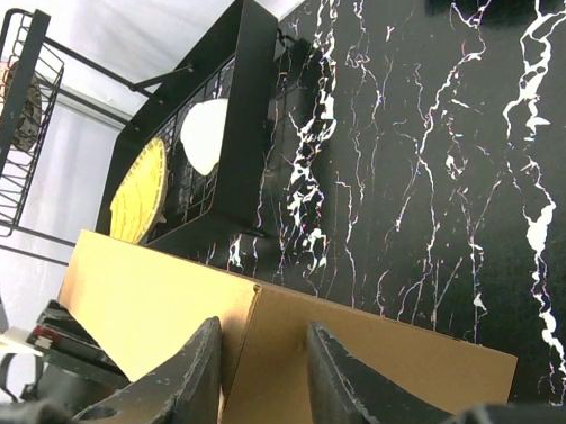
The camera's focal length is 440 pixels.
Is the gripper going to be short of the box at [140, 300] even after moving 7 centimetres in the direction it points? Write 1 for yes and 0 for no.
0

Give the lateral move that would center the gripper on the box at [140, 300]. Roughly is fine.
6 centimetres to the left

